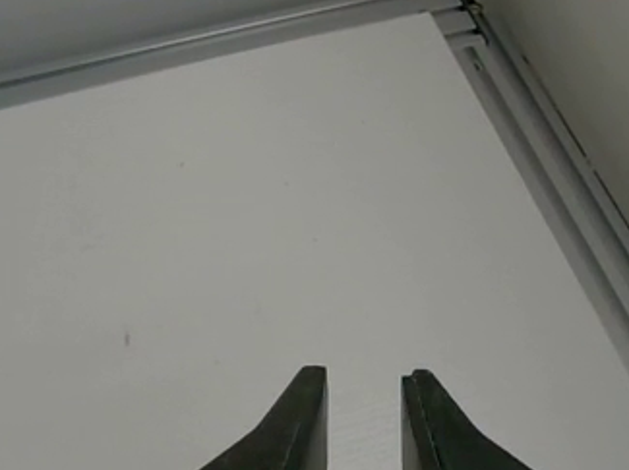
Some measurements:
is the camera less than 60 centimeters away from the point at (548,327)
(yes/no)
yes
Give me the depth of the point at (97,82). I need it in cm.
~59.8 centimeters
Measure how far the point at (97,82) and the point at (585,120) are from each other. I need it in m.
~0.366 meters
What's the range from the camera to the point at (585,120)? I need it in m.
~0.543 meters
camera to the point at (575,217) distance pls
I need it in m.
~0.502 meters
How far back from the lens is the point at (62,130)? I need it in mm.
~557 millimeters
